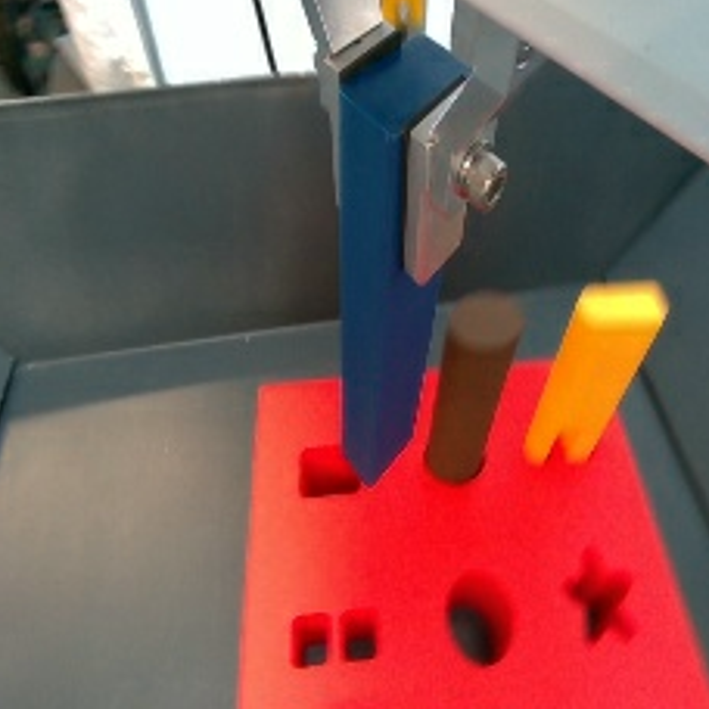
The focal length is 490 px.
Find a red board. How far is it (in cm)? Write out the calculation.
Pixel: (567, 573)
Opposite edges: (250, 536), (657, 536)
Size in the image = 657 - 250 = 407 px
Real size ≈ 23.0 cm
Distance = focal length * real size / size in the image = 490 * 23.0 / 407 = 27.7 cm
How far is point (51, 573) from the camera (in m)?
0.31
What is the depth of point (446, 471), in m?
0.28
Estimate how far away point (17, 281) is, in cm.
35.3
